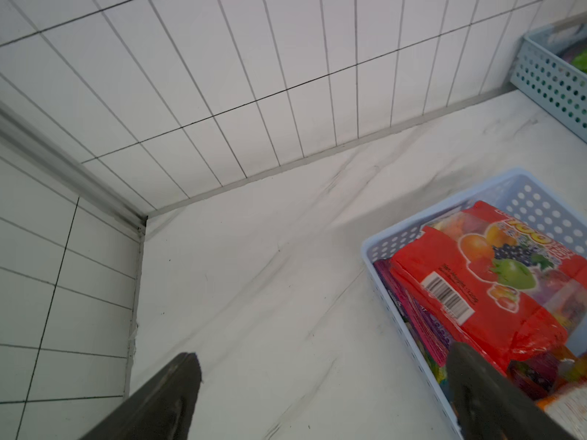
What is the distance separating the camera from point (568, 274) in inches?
8.91

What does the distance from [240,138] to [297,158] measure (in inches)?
4.98

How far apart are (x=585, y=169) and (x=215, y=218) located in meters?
0.65

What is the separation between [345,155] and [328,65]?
157 millimetres

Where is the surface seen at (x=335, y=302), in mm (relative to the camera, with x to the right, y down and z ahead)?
(63, 115, 365)

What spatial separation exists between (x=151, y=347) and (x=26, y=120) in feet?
1.17

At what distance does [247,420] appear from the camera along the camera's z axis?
1.064 ft

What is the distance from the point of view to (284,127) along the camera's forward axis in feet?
1.55

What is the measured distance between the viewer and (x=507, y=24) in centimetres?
43.6

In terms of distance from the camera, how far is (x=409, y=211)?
411 millimetres

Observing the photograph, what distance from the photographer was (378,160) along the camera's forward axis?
1.563 ft

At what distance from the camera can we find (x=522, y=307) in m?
0.22

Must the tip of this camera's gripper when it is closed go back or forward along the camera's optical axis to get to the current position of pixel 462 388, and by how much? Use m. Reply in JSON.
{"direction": "back", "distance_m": 0.020}

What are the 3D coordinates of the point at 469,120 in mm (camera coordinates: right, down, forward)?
(351, -186, 473)

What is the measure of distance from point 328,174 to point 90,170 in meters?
0.43

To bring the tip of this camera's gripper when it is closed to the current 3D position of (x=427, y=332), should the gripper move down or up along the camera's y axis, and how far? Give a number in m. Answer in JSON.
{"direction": "down", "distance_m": 0.064}

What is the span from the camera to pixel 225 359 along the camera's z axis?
0.36 m

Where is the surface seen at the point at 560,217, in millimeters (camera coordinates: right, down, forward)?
(324, -3, 281)

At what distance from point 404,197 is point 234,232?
316mm

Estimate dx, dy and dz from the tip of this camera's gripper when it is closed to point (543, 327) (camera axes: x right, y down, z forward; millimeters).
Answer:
(219, 40, 115)

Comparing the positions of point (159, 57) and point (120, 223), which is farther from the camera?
point (120, 223)

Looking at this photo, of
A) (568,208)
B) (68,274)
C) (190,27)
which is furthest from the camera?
(68,274)

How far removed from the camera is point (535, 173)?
393 mm

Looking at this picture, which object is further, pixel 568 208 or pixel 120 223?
pixel 120 223

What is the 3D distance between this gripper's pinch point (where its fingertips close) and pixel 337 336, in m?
0.28

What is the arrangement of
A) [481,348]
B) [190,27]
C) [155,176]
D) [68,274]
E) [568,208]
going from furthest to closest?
[155,176] > [68,274] > [190,27] > [568,208] > [481,348]

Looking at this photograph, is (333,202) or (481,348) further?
(333,202)
